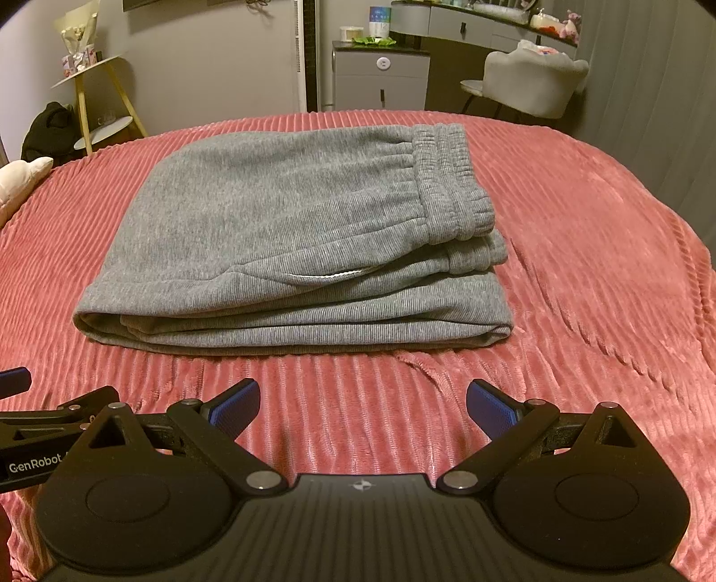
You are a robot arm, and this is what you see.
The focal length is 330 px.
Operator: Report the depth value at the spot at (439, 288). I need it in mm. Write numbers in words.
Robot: two hundred nine millimetres
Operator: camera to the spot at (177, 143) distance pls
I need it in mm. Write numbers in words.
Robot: four hundred sixty-eight millimetres
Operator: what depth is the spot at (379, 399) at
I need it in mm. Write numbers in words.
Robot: one hundred ninety-six millimetres
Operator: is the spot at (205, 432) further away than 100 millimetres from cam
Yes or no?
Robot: no
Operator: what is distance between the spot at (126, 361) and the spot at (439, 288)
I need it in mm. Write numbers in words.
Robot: two hundred thirty-four millimetres
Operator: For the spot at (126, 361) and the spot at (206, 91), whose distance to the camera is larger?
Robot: the spot at (206, 91)
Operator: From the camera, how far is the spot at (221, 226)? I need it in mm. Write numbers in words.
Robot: two hundred twenty-eight millimetres
